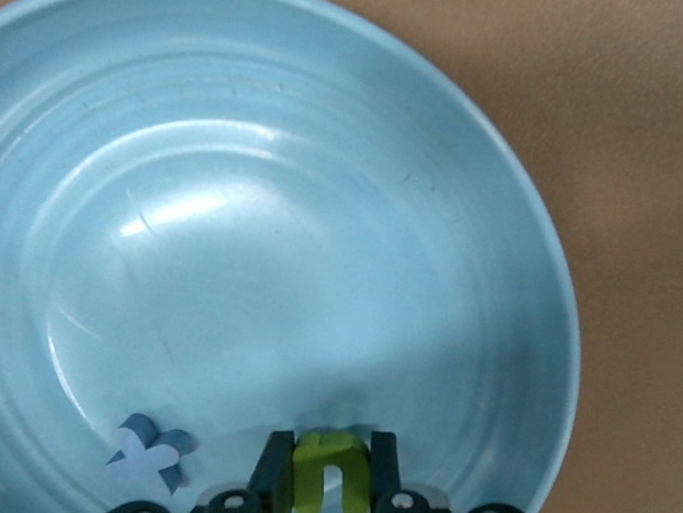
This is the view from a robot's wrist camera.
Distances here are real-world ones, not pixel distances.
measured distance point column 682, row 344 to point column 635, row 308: 2 cm
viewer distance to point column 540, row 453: 13 cm
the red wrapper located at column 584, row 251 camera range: Not found
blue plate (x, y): column 492, row 198
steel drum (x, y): No steel drum in view
